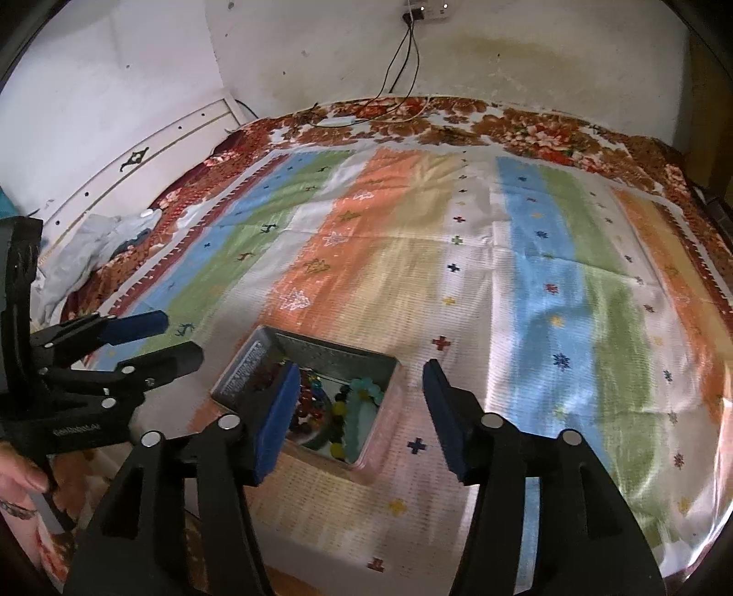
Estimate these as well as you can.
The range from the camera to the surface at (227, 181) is 729mm.
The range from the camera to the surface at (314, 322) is 335mm.
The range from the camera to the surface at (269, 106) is 1041mm.
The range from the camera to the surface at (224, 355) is 308mm.
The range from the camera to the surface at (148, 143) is 715mm.
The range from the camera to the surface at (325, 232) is 462mm.
